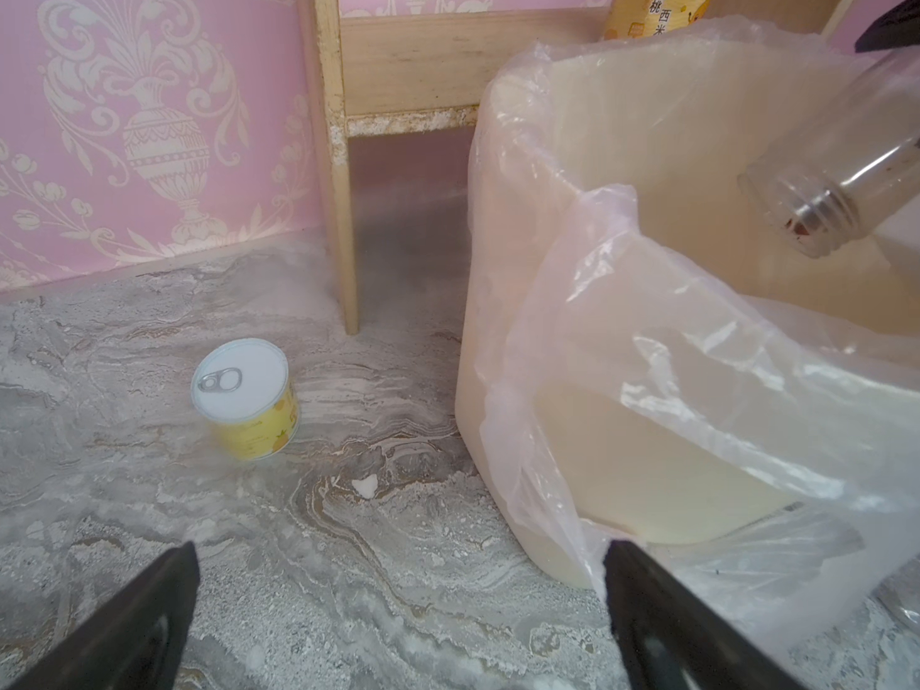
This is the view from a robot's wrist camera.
Measured from the fingertips, the thin plastic liner is 3.6 inches away.
The camera is separated from the yellow tin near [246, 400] by 12.8 inches.
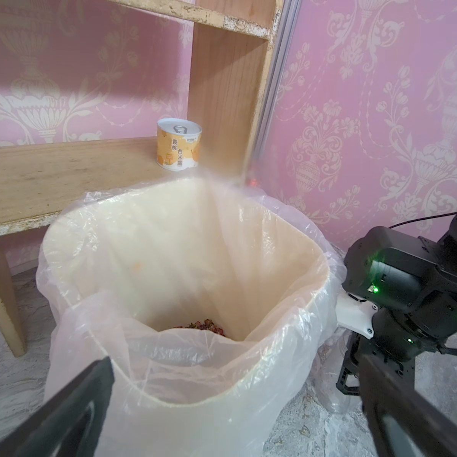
Measured from the fingertips, the bin near [173, 245] is 10.3 inches away.
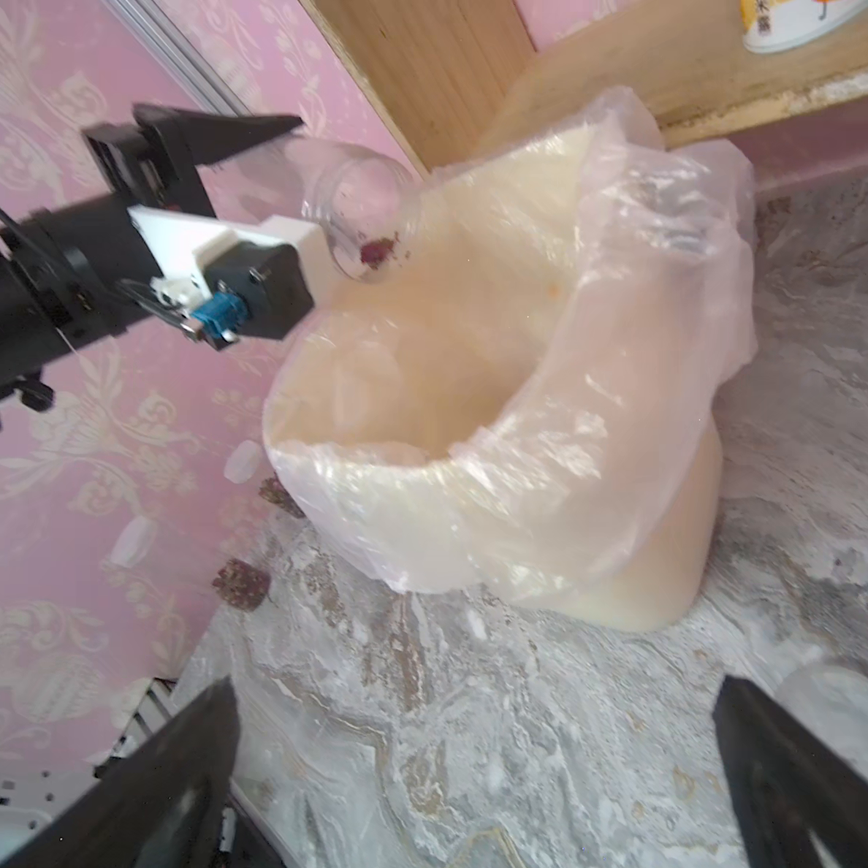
Measured from the fingertips, the translucent round lid is 12.0 inches away.
